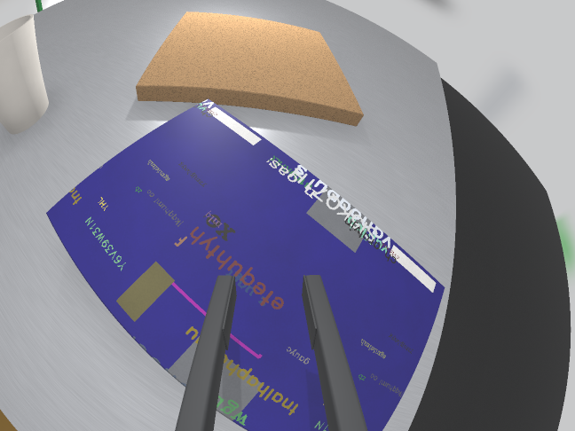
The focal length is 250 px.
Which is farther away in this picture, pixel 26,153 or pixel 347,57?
Pixel 347,57.
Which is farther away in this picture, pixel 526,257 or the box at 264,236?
Pixel 526,257.
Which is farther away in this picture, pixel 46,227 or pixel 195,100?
Pixel 195,100.
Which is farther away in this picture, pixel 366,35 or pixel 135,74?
Pixel 366,35.
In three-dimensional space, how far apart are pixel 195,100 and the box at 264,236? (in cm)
17.0 centimetres.
